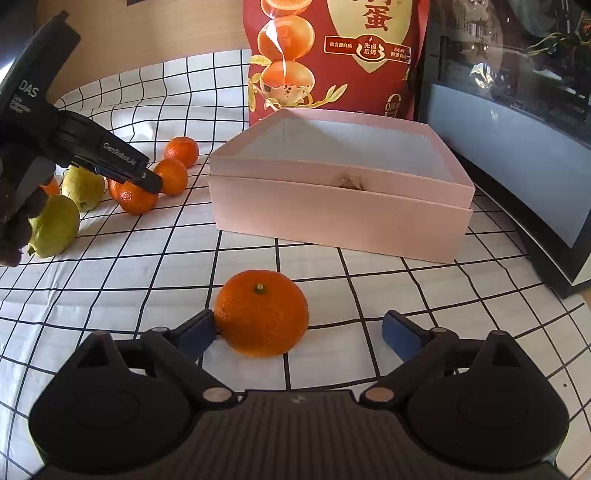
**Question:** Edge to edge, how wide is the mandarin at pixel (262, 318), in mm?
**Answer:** That'd be about 43 millimetres.

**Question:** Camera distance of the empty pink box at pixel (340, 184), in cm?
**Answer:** Around 18 centimetres.

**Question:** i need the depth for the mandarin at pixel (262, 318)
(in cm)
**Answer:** Somewhere near 11 centimetres.

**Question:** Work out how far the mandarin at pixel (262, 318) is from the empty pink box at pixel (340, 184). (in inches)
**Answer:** Estimated: 4 inches.

